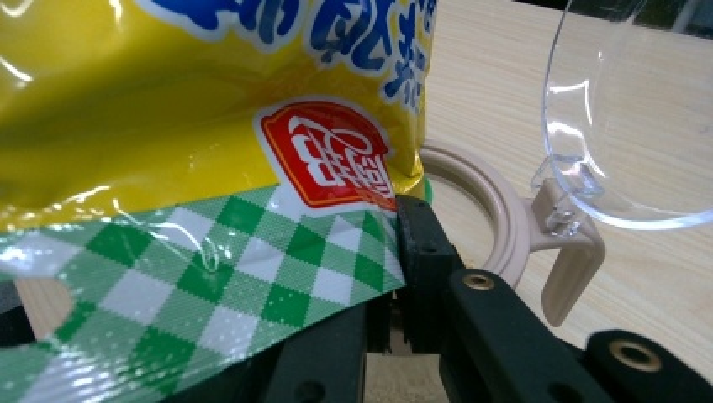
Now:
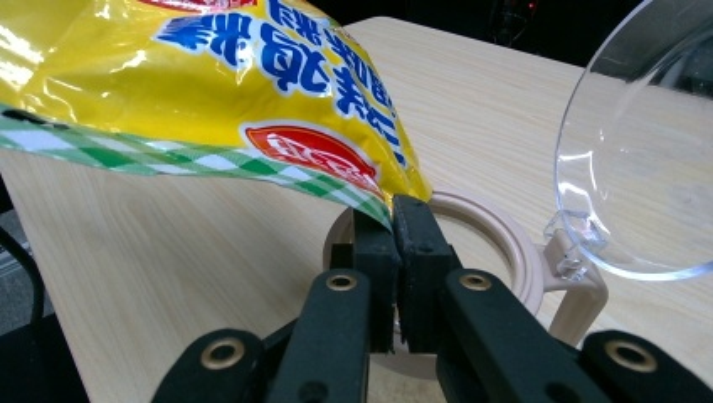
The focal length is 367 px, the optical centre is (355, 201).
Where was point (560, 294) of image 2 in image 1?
[553, 253]
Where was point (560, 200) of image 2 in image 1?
[549, 143]
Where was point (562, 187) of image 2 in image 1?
[552, 128]
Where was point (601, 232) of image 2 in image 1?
[596, 178]
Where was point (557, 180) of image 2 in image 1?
[546, 120]
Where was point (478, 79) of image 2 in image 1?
[470, 33]
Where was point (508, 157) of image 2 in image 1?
[502, 113]
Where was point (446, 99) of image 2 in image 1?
[435, 56]
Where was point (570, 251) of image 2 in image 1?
[560, 202]
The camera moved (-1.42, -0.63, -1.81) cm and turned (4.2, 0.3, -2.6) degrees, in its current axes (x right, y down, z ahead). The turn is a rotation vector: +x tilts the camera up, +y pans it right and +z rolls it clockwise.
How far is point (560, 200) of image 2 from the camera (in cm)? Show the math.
Match in image 1: (549, 143)
Lens distortion: small
Without the rotation = (549, 143) rotated by (-4.2, -0.3, 2.6) degrees = (547, 179)
Disparity in y = 179 − 200 = -21 px
Pixels from centre = 179 − 201 = -22 px
Depth = (focal length × move down − pixels from centre × move ahead) ÷ disparity = (367 × (-0.63) − (-22) × (-1.81)) ÷ (-21) = (-231.21 − 39.82) ÷ (-21) = -271.03 ÷ (-21) = 12.9 cm
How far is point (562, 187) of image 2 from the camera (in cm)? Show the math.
Match in image 1: (552, 128)
Lens distortion: small
Without the rotation = (552, 128) rotated by (-4.2, -0.3, 2.6) degrees = (550, 165)
Disparity in y = 165 − 187 = -22 px
Pixels from centre = 165 − 201 = -36 px
Depth = (focal length × move down − pixels from centre × move ahead) ÷ disparity = (367 × (-0.63) − (-36) × (-1.81)) ÷ (-22) = (-231.21 − 65.16) ÷ (-22) = -296.37 ÷ (-22) = 13.5 cm
